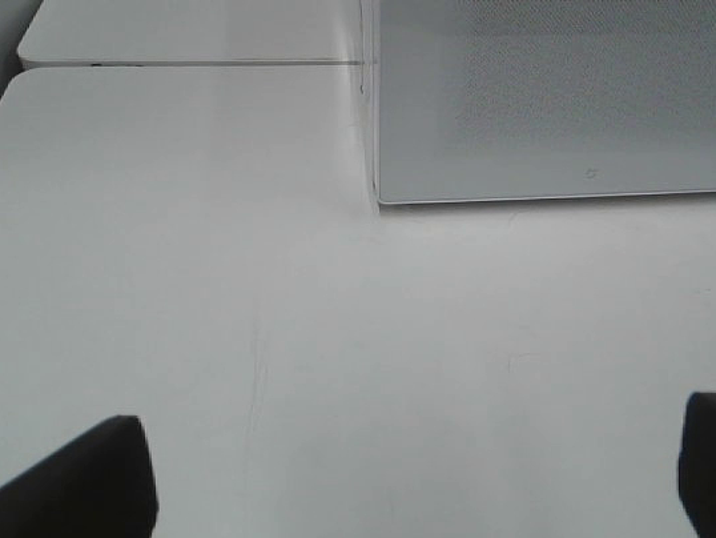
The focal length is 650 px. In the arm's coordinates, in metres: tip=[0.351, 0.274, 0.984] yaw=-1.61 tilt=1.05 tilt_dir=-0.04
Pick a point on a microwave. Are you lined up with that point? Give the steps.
Microwave: pixel (498, 99)
Going straight down, the gripper lands: below the picture
Error right in the picture: about 0.062 m
Error up in the picture: about 0.351 m
Picture right, in the arm's axes = (cos(yaw), sin(yaw)) = (cos(-1.61), sin(-1.61)) = (-0.039, -0.999)
Picture up, in the arm's axes = (-sin(yaw), cos(yaw)) = (0.999, -0.039)
Move = error right * picture right + error up * picture up = 0.062 * (-0.039, -0.999) + 0.351 * (0.999, -0.039) = (0.348, -0.076) m
New position = tip + move = (0.351, 0.274) + (0.348, -0.076) = (0.699, 0.198) m
Distance to move = sqrt(0.348^2 + (-0.076)^2) = 0.356 m
Lined up (within 0.02 m)? 0.356 >= 0.02, so no
